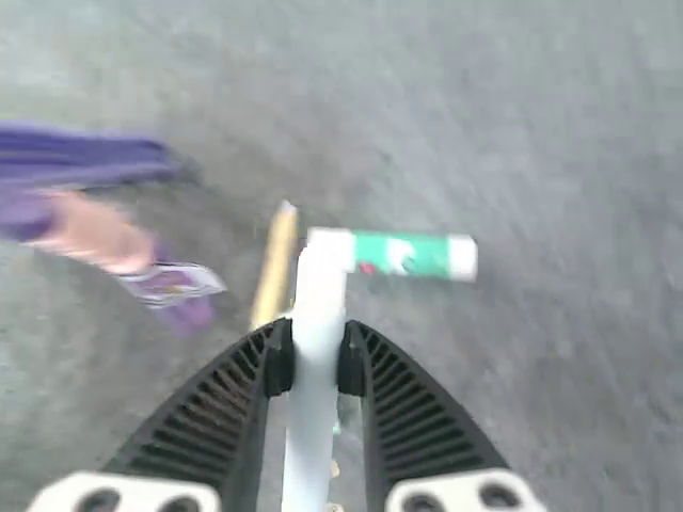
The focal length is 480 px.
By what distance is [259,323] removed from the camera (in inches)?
9.58

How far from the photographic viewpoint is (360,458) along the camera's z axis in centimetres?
23.2

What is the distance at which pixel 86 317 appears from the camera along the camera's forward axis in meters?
0.265

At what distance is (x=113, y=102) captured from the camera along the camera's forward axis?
0.978 ft

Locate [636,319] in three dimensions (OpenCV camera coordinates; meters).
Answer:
(0.144, 0.033, 0.233)

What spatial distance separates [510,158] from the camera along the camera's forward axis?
0.257 m

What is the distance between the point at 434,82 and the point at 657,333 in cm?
17.0

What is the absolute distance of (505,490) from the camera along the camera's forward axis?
7.6cm

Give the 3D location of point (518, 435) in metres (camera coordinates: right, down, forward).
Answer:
(0.085, 0.087, 0.228)

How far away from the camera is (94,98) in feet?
0.986

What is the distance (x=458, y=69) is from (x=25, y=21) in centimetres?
28.2

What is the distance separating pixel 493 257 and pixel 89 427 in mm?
226

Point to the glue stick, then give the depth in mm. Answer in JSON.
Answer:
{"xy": [395, 256], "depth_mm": 239}

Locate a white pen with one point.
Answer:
(318,272)

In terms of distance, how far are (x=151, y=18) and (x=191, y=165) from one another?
109 millimetres

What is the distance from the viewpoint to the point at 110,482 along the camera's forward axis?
74 mm
